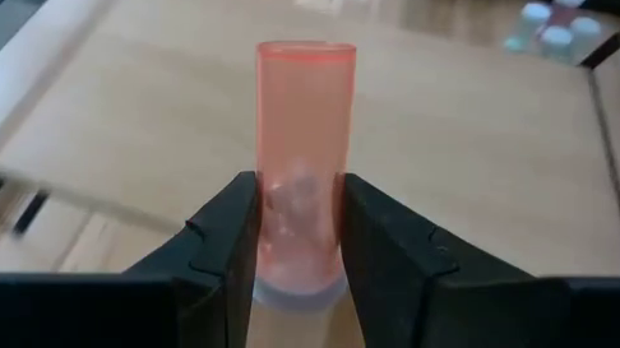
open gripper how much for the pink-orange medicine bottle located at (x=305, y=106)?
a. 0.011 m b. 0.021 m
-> b. 0.021 m
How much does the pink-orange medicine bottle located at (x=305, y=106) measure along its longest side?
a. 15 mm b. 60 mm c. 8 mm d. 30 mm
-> b. 60 mm
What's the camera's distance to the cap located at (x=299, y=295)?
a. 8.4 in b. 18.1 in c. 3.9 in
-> c. 3.9 in
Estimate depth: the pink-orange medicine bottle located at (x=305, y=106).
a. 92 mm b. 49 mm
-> a. 92 mm
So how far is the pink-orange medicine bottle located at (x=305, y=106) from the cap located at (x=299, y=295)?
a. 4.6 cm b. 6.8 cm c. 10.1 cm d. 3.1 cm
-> a. 4.6 cm
